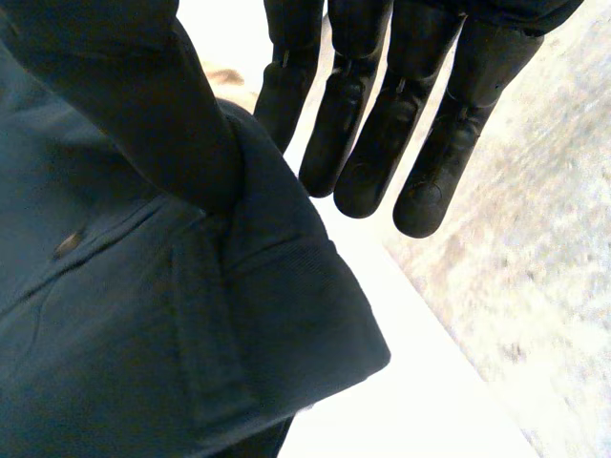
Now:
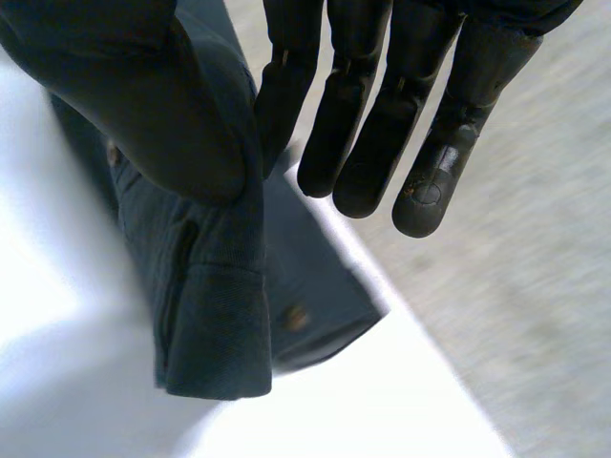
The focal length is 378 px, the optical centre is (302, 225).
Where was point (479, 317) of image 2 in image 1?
[593, 425]
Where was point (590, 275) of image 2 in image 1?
out of view
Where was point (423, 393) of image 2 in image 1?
out of view
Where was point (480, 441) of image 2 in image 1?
out of view
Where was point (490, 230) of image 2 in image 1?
[595, 320]
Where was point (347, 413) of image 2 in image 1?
out of view
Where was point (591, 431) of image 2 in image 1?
out of view
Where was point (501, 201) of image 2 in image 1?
[606, 288]
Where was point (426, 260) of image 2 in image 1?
[518, 350]
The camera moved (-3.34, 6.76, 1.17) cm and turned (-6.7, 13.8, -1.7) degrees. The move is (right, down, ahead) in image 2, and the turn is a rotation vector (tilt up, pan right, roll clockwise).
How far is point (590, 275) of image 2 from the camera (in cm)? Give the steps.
Match in image 1: out of view, so can't triangulate
Estimated depth ≈ 53.3 cm
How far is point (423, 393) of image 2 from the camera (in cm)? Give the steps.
Match in image 1: out of view, so can't triangulate
Estimated depth ≈ 48.2 cm
